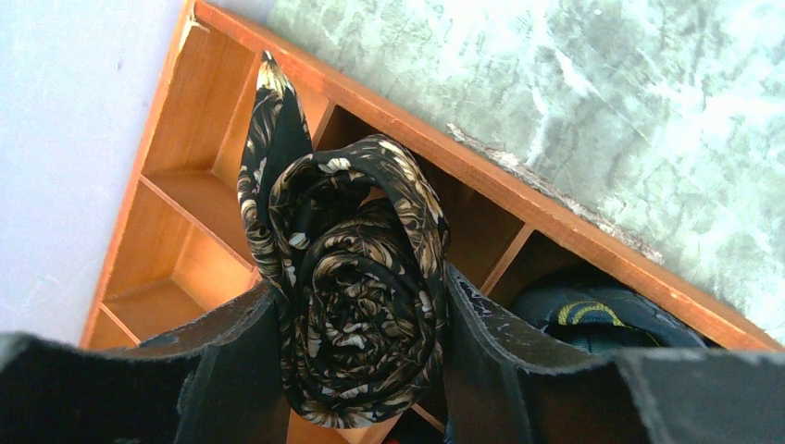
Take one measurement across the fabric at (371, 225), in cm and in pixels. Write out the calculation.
Actual size: about 5.2 cm
Edge pixels: (253, 254), (441, 209)
Size in the image = sqrt((441 - 253)^2 + (254 - 209)^2) = 193 px
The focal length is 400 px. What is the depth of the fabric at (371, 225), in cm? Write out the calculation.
Distance from the camera = focal length * actual size / size in the image = 400 * 5.2 / 193 = 10.8 cm
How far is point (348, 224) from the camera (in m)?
0.11
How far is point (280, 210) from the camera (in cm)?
10.3
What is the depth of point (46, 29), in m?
0.14
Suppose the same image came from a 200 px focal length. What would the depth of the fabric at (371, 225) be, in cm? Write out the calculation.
Distance from the camera = focal length * actual size / size in the image = 200 * 5.2 / 193 = 5.4 cm
